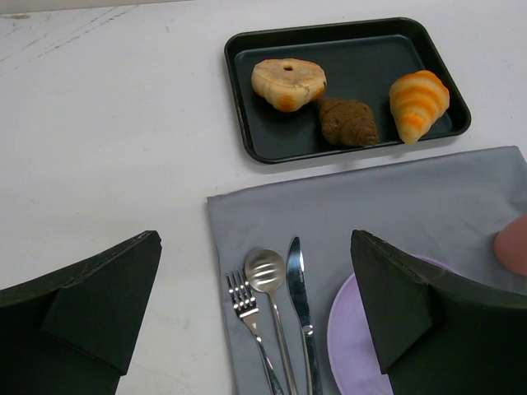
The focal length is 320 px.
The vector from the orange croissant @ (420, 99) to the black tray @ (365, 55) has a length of 14.8 centimeters.
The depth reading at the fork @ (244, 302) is 36.7 centimeters.
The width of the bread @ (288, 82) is 10.4 centimeters.
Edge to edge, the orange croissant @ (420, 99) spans 8.6 centimeters.
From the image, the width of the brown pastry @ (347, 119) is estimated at 6.9 centimeters.
